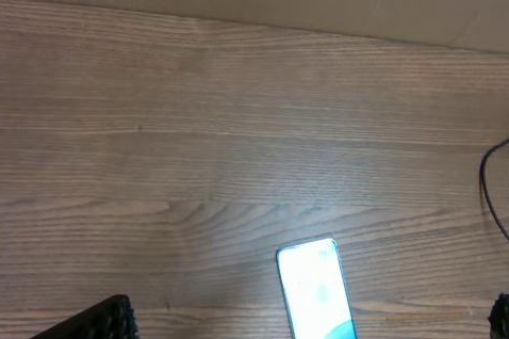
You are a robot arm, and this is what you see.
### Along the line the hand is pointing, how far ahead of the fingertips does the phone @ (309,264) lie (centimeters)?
27.2 cm

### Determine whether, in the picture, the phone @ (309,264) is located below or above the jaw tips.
above

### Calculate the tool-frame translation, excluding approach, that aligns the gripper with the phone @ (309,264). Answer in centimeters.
right 0.9 cm / down 19.4 cm

